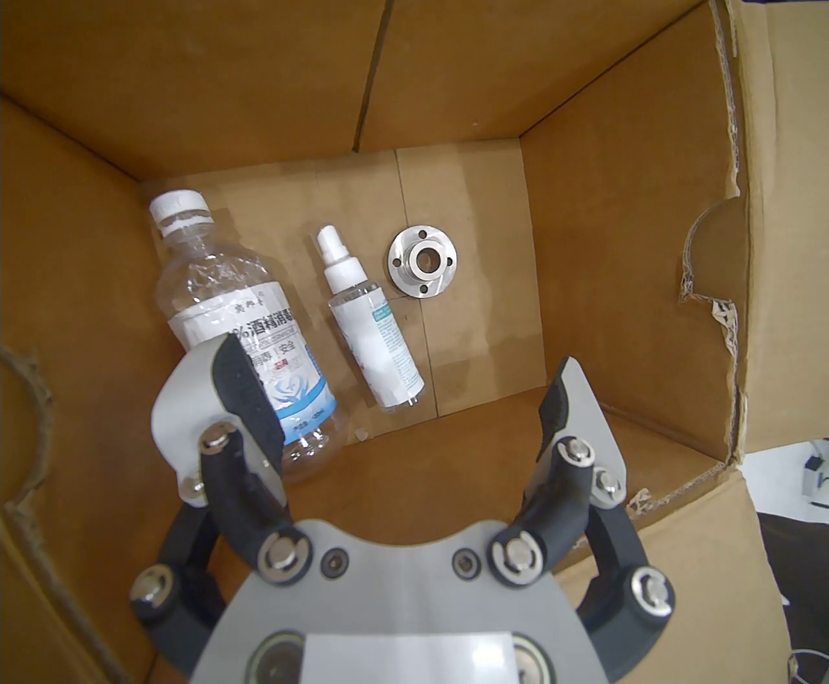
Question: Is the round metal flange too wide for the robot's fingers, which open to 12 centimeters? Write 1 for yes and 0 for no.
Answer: 0

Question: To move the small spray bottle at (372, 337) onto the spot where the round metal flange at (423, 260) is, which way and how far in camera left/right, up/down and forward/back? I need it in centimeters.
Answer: right: 3.7 centimeters, then up: 6.3 centimeters, then forward: 3.8 centimeters

